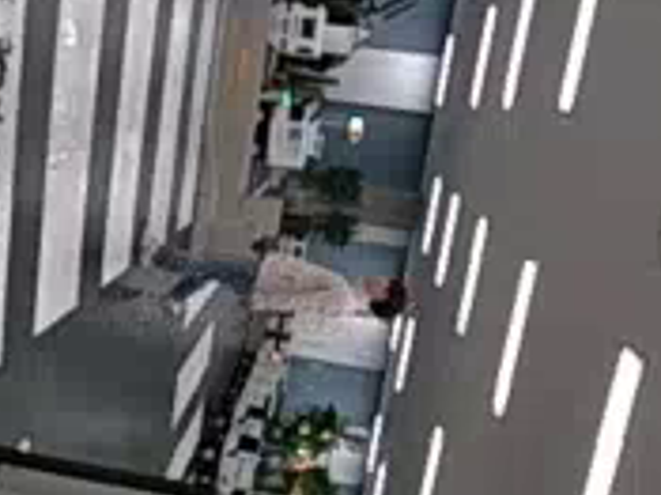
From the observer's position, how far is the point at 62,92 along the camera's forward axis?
316.2 centimetres

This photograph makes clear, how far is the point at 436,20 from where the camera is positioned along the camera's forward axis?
47.396ft

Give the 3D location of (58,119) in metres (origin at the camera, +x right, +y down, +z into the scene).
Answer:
(-1.086, -0.517, 3.169)

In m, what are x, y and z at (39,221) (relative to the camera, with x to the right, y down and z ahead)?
(-1.158, -0.109, 3.135)

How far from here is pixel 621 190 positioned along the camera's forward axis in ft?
16.364

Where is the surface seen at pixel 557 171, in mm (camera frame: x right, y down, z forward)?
(1613, -545, 6396)

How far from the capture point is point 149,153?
4.796m

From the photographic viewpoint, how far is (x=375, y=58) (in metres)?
14.618

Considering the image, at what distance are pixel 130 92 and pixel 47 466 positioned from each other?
2.087 m

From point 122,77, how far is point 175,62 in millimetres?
1192

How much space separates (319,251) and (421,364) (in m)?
4.714

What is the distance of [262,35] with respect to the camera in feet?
24.492

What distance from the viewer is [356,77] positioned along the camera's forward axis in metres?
14.669

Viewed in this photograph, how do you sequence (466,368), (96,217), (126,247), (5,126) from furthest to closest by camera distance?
(466,368), (126,247), (96,217), (5,126)

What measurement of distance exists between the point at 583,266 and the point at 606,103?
3.442ft

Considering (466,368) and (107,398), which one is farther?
(466,368)

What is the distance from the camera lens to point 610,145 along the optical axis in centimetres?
534.4

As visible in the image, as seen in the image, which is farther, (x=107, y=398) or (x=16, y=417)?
(x=107, y=398)

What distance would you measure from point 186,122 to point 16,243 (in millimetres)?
2981

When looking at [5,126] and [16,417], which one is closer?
[5,126]

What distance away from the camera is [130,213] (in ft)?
14.868

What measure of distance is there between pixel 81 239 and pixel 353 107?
11441mm

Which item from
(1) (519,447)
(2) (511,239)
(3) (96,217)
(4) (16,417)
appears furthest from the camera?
(2) (511,239)
